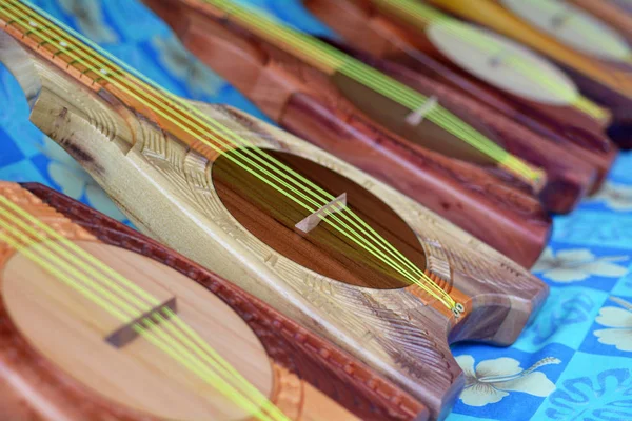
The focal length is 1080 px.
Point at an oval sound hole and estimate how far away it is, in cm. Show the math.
Location: (326, 236)
Opposite edges: (212, 175), (422, 269)
Size in pixels = √((422 - 212)² + (269 - 175)²) = 230 px
True size ≈ 16.1 cm
Depth = focal length · true size / size in pixels = 1080 · 16.1 / 230 = 75.6 cm
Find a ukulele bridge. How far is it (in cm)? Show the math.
Location: (130, 329)
Opposite edges: (110, 343), (175, 300)
Size in pixels = √((175 - 110)² + (343 - 300)²) = 78 px
True size ≈ 4.5 cm
Depth = focal length · true size / size in pixels = 1080 · 4.5 / 78 = 62.3 cm
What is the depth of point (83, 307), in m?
0.626
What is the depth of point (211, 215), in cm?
72.8
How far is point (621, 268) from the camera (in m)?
0.904
